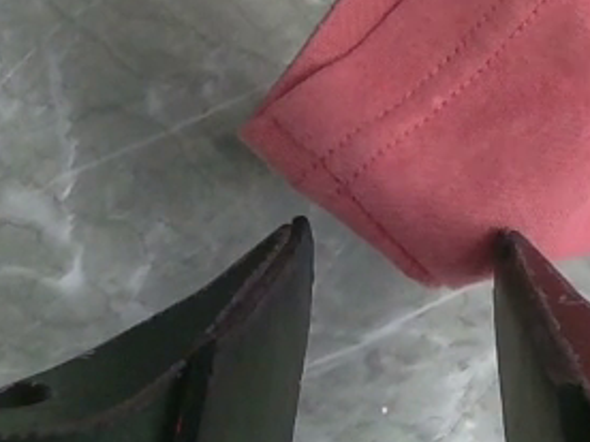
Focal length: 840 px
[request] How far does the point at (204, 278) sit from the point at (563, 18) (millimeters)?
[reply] That's roughly 89 mm.
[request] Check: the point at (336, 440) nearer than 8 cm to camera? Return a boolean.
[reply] false
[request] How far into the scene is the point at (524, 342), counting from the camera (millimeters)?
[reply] Roughly 98 mm from the viewpoint.
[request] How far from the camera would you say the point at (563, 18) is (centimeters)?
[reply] Roughly 16.0 cm from the viewpoint.
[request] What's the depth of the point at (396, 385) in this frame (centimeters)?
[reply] Depth: 20.0 cm.
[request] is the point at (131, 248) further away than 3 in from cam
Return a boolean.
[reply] true
